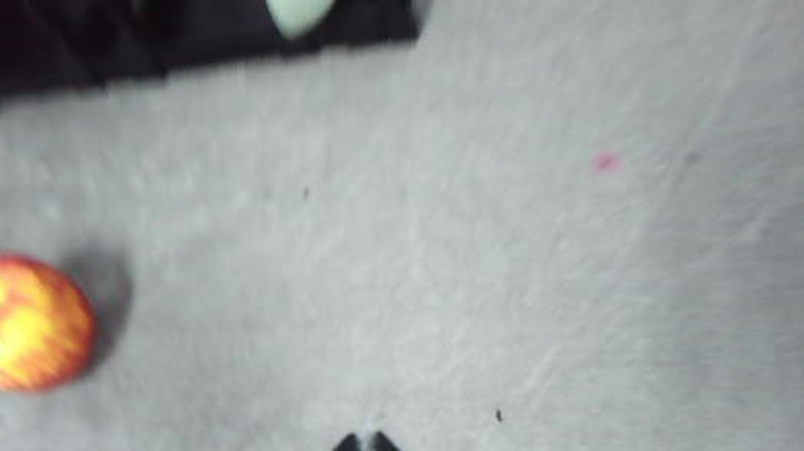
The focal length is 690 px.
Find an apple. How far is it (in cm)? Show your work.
Location: (16, 324)
Opposite edges: (17, 255), (17, 390)
Span in pixels = 390 - 255 = 135 px
Actual span ≈ 7.2 cm
Distance = focal length * actual span / span in pixels = 690 * 7.2 / 135 = 36.8 cm
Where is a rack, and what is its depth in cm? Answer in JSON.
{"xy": [157, 20], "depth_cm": 44.5}
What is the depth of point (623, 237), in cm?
32.5
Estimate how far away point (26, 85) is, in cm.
47.1
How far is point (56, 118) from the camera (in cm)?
47.3
